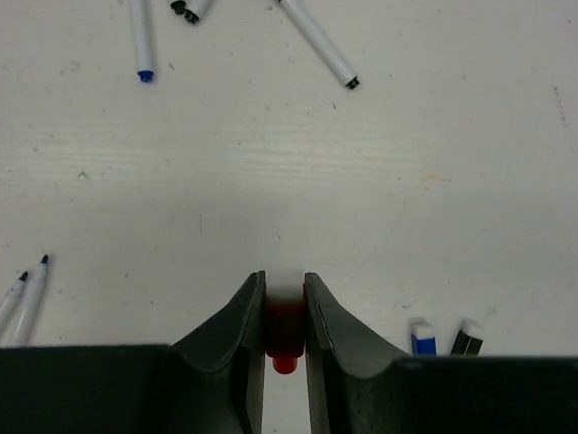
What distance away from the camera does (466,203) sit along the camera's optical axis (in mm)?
271

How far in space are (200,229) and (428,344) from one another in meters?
0.169

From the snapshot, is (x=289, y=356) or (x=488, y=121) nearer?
(x=289, y=356)

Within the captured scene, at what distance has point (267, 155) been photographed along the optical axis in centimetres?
25.9

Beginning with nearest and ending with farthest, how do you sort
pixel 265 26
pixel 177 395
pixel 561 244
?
1. pixel 177 395
2. pixel 265 26
3. pixel 561 244

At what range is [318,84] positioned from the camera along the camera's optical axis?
0.259 metres

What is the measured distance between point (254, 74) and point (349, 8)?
0.248 feet

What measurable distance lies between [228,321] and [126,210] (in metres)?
0.184

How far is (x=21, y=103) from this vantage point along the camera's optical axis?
0.809 ft

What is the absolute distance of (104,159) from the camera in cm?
25.2

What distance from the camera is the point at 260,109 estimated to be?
0.257 metres

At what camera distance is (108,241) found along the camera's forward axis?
0.838 feet

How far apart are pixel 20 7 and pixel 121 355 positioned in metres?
0.292

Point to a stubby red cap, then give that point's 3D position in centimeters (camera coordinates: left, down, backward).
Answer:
(283,326), at (0.2, 3.3, -12.2)

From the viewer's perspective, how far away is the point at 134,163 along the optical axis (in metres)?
0.254

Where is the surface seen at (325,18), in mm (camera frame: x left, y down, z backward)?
(-23, -128, -256)

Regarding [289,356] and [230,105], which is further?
[230,105]

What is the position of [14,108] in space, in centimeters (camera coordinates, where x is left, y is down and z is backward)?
(17.1, -6.8, -24.6)
